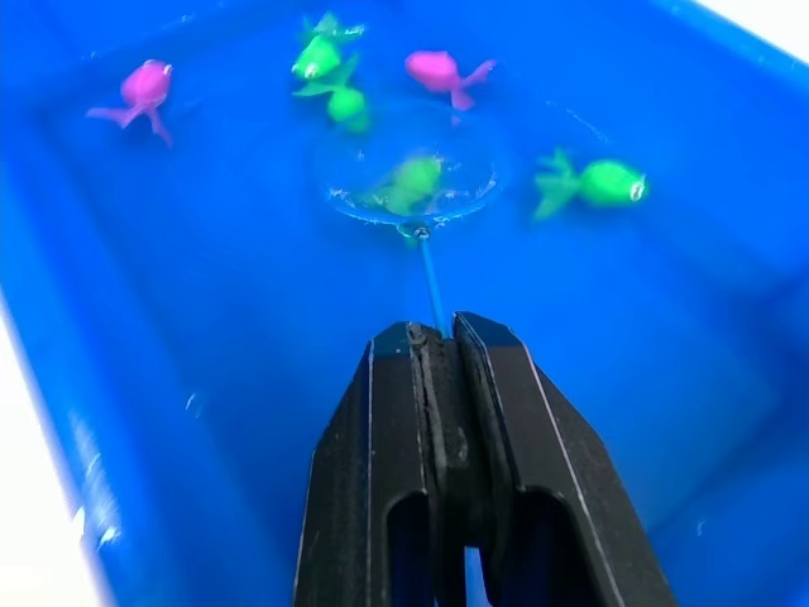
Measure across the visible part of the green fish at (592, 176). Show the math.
True size ≈ 3.5 cm
Edge pixels: (538, 185), (634, 170)
Size in the image = sqrt((634 - 538)^2 + (185 - 170)^2) = 97 px
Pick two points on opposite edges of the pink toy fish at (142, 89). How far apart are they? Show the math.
True size ≈ 2.7 cm
Edge pixels: (131, 122), (152, 60)
Size in the image = sqrt((152 - 131)^2 + (122 - 60)^2) = 65 px
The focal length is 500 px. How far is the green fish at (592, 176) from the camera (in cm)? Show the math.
Depth = focal length * true size / size in the image = 500 * 3.5 / 97 = 18.0 cm
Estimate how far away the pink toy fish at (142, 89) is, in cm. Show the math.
Depth = focal length * true size / size in the image = 500 * 2.7 / 65 = 20.8 cm
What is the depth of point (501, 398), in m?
0.07
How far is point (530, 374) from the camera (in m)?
0.07
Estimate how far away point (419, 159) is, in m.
0.19
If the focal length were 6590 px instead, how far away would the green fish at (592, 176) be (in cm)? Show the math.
Depth = focal length * true size / size in the image = 6590 * 3.5 / 97 = 237.8 cm
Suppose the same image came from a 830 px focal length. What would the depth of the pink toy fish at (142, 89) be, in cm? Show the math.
Depth = focal length * true size / size in the image = 830 * 2.7 / 65 = 34.5 cm
